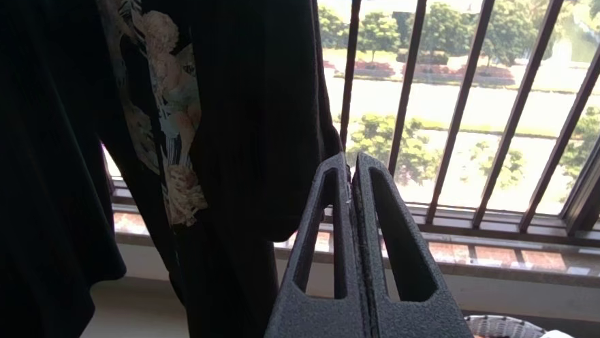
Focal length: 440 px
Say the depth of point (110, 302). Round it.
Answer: 1.4 meters
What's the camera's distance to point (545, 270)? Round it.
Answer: 1.2 meters
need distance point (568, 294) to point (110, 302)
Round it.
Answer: 1.4 meters
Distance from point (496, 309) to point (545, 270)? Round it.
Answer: 0.2 meters
